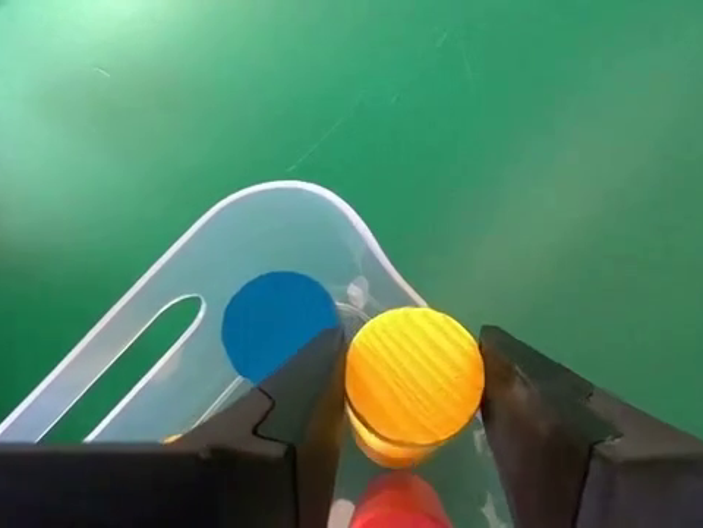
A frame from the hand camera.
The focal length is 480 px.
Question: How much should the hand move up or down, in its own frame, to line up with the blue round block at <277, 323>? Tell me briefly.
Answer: Target offset 0.5 centimeters up.

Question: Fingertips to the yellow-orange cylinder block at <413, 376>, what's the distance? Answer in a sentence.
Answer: That's about 1.8 centimeters.

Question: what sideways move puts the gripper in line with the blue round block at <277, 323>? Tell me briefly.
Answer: For the blue round block at <277, 323>: 3.2 centimeters left.

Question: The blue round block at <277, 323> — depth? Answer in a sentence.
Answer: That's 11.2 centimeters.

